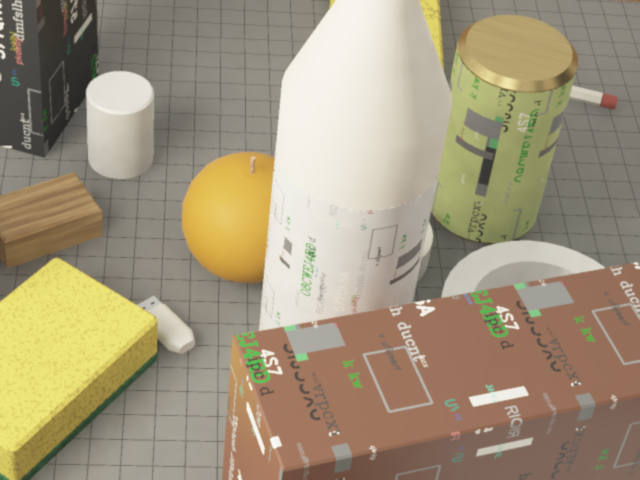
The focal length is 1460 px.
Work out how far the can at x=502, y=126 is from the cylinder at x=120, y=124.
9 inches
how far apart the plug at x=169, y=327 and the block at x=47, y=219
4 inches
